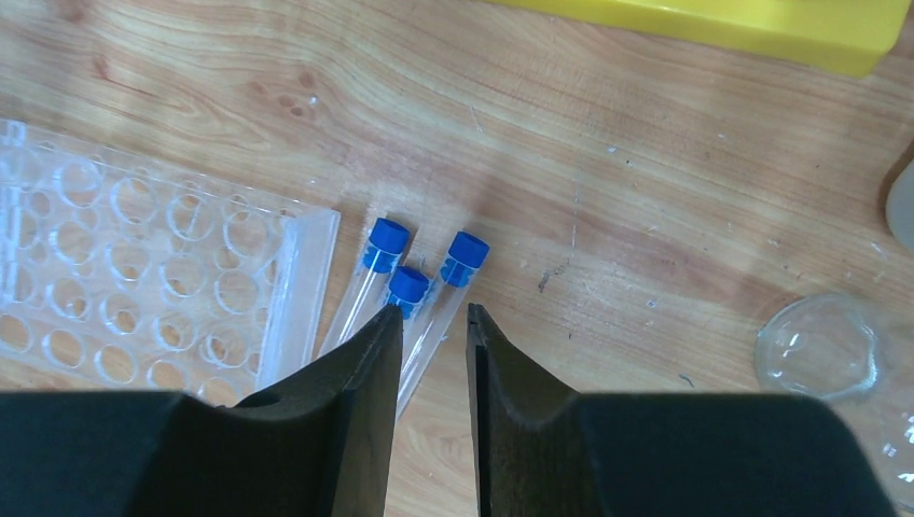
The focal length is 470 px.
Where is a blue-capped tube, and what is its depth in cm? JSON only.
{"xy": [468, 252], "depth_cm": 15.8}
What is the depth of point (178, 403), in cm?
3.5
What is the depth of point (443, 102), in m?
0.159
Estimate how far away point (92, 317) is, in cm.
18.6
